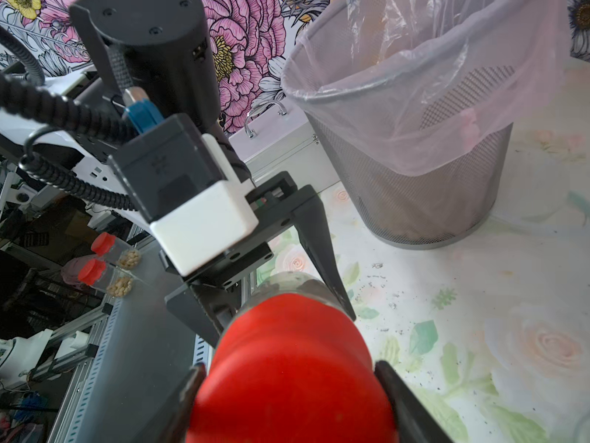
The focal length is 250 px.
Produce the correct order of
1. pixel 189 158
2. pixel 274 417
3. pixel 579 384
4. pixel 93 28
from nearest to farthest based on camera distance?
1. pixel 274 417
2. pixel 189 158
3. pixel 93 28
4. pixel 579 384

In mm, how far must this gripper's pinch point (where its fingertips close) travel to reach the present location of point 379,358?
306

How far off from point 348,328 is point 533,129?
1.804 feet

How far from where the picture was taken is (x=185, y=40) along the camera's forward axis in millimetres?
128

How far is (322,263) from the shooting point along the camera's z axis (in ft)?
0.54

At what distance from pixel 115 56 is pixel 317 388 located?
6.18 inches

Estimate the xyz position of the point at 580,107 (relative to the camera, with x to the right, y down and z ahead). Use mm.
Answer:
(460, -171, 418)

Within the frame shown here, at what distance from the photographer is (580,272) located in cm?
30.2

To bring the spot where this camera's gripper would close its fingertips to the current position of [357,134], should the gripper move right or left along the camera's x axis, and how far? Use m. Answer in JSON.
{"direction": "right", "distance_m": 0.063}

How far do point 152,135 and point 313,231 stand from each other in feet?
0.34

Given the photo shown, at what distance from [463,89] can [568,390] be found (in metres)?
0.30

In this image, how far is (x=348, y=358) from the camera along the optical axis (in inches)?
2.71

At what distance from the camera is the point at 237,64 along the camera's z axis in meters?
0.58

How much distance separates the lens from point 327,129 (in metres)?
0.28

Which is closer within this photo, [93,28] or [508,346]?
[93,28]

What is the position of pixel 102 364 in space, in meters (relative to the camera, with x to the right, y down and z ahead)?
(-0.494, 0.343, 0.609)

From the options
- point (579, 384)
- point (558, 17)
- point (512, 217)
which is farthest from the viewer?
point (512, 217)

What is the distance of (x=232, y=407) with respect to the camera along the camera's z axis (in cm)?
6.2

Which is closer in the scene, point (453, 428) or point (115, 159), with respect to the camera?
point (115, 159)

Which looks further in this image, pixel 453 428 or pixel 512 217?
pixel 512 217

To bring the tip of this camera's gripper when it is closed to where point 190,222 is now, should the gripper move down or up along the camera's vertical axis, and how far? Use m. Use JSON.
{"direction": "up", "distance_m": 0.054}

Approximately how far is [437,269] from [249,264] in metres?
0.31

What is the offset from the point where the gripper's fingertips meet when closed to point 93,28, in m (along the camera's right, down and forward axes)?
(-0.099, -0.144, 0.032)

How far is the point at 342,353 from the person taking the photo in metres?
0.07

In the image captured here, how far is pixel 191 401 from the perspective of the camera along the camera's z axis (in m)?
0.06

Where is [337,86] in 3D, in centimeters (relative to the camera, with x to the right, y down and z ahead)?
(3.8, -11.0, 22.4)

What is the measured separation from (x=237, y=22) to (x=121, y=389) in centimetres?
78.9
